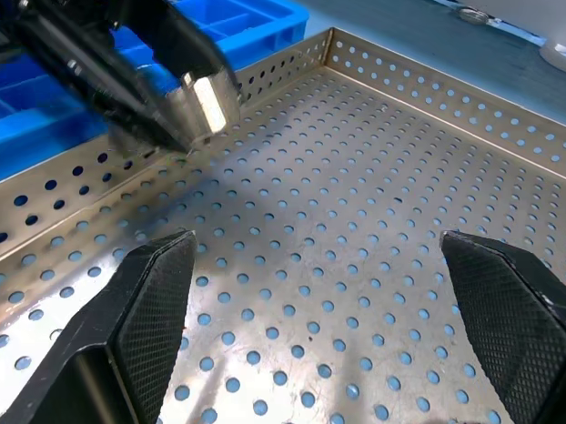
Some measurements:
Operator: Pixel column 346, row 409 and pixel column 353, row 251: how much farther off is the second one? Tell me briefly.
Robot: It's 6.0 cm farther away.
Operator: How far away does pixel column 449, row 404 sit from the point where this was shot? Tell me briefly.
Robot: Close to 16.1 cm.
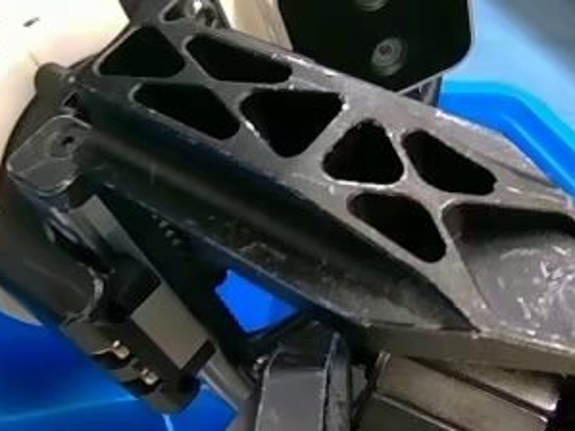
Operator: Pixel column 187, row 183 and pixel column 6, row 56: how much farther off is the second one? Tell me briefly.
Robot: It's 3.3 cm farther away.
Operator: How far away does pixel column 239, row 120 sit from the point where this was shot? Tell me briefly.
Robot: Close to 9.2 cm.
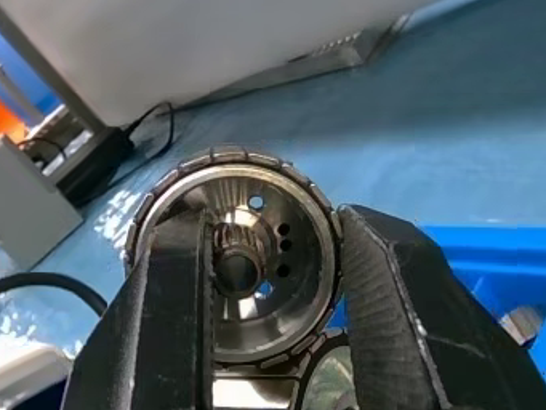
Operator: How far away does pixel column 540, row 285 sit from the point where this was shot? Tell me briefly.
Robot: Close to 29.8 cm.
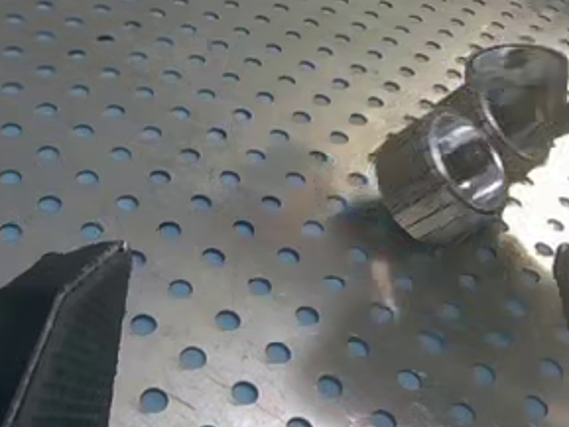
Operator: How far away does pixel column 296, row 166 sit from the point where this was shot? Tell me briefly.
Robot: Close to 24.2 cm.
